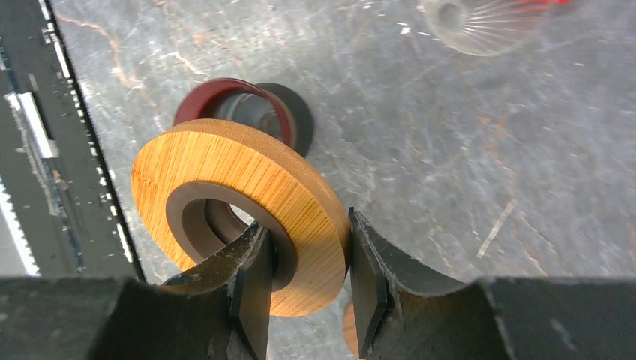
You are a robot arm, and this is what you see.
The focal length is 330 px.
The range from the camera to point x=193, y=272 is 0.080 m.
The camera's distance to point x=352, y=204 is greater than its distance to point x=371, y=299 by 0.254 m.
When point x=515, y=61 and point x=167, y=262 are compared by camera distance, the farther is point x=167, y=262.
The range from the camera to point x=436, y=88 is 0.312 m.
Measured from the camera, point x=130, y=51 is 0.322 m away.
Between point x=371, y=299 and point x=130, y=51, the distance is 0.350 m.
